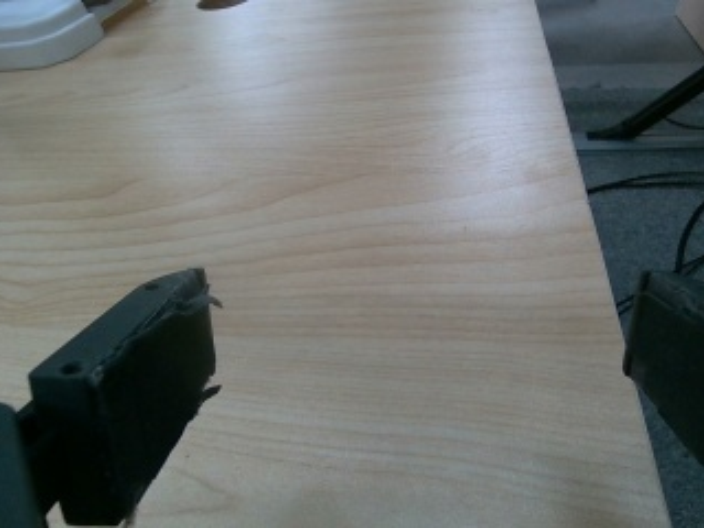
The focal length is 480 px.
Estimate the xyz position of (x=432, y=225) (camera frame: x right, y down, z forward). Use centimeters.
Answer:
(3.0, -1.4, 17.8)

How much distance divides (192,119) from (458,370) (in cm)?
20.8

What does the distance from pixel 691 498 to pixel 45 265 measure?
746mm

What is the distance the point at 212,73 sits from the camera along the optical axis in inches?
12.05

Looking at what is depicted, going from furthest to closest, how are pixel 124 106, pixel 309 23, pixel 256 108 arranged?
1. pixel 309 23
2. pixel 124 106
3. pixel 256 108

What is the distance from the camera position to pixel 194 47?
1.127 ft

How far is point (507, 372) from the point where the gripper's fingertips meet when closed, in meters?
0.042

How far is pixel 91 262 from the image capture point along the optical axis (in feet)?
0.634

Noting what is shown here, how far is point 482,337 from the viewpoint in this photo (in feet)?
0.461

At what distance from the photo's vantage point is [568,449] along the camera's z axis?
11.4 centimetres

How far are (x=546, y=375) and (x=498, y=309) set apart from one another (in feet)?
0.084

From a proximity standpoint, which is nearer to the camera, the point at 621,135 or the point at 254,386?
the point at 254,386

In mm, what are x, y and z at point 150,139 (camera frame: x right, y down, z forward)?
(-105, -65, 257)

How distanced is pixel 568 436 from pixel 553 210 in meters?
0.088

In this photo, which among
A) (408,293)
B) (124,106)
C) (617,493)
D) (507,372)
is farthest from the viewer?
(124,106)

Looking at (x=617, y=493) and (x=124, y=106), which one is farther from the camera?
(x=124, y=106)

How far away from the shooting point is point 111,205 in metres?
0.219

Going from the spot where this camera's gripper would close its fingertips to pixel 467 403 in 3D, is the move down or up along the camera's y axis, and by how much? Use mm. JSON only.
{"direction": "down", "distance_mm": 31}

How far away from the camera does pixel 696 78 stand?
1.047 metres

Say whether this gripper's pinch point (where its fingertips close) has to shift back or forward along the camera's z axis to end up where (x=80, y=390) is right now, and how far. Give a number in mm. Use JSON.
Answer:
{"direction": "back", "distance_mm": 51}

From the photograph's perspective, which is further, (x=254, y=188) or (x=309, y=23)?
(x=309, y=23)

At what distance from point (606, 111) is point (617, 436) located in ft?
4.688

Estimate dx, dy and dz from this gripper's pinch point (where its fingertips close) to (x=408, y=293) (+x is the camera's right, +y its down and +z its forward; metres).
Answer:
(0.003, 0.003, 0.045)

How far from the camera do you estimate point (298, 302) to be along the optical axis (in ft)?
0.531

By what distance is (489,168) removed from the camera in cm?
19.7

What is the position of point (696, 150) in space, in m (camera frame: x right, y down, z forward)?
(0.852, -0.281, 1.125)

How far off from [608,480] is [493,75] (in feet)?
0.694
